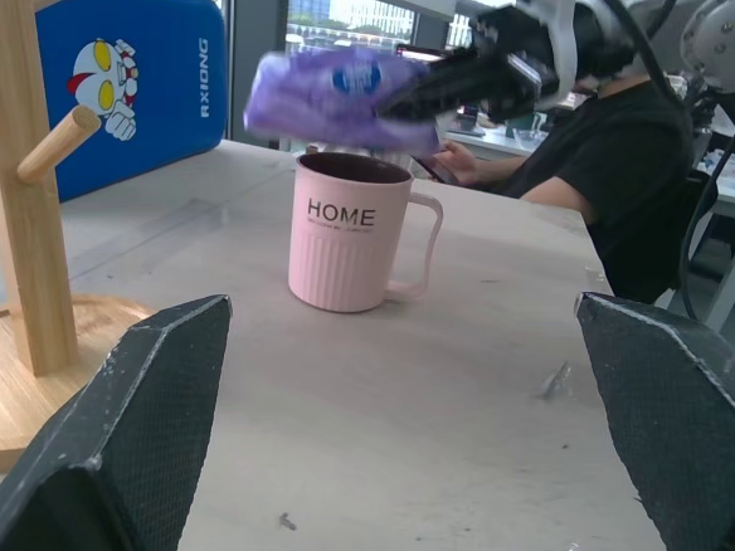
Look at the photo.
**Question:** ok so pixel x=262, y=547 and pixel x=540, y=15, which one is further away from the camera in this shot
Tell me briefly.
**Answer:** It's pixel x=540, y=15.

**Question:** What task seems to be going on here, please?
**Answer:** Moving a purple packet with a robot arm

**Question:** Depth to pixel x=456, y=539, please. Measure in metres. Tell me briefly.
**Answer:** Depth: 0.201 meters.

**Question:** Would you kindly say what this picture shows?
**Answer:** It shows a tabletop seen from a gripper's camera, with a pink mug, a wooden stand, a blue case and another robot arm holding a purple packet.

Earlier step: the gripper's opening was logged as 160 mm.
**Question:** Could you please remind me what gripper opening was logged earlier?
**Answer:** The gripper opening was logged as 160 mm.

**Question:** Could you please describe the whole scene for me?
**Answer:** A pink mug with a dark interior and the word HOME on it stands on a pale tabletop, with a wooden stand at the left and a blue case bearing a cartoon figure behind it. A robot arm holds a blurry purple packet above and behind the mug, while a person in a black top sits in the background. The dark fingers of the camera's own gripper show at the lower left and right.

